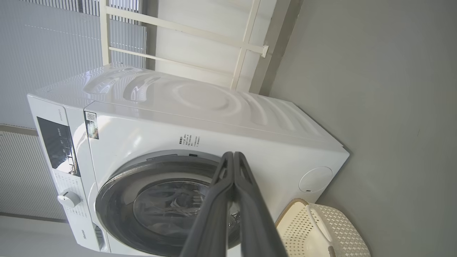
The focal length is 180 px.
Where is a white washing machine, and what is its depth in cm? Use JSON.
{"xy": [140, 127], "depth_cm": 37.4}
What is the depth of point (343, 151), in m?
0.47
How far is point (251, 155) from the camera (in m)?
0.44
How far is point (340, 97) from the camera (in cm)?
58.1
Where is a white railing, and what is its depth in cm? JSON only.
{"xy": [107, 10], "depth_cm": 79.6}
